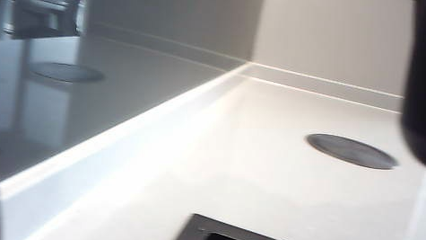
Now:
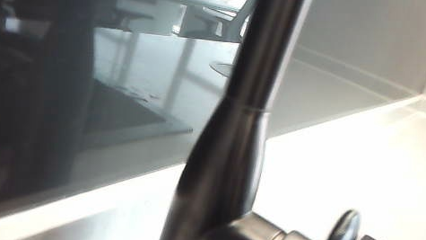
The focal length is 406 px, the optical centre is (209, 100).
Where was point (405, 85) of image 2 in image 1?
[235, 55]
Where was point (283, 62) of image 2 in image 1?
out of view
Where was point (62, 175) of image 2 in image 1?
out of view
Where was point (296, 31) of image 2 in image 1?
out of view
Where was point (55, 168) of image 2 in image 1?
out of view
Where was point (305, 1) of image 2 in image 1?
out of view
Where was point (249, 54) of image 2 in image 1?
out of view
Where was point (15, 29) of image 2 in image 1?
out of view
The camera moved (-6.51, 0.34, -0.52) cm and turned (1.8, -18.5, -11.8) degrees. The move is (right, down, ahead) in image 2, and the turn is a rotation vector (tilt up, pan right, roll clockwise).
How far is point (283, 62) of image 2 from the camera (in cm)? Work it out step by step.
In image 1: out of view, so can't triangulate
Depth by eye ≈ 18.7 cm
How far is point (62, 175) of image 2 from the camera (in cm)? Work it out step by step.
In image 1: out of view, so can't triangulate
Depth by eye ≈ 23.3 cm
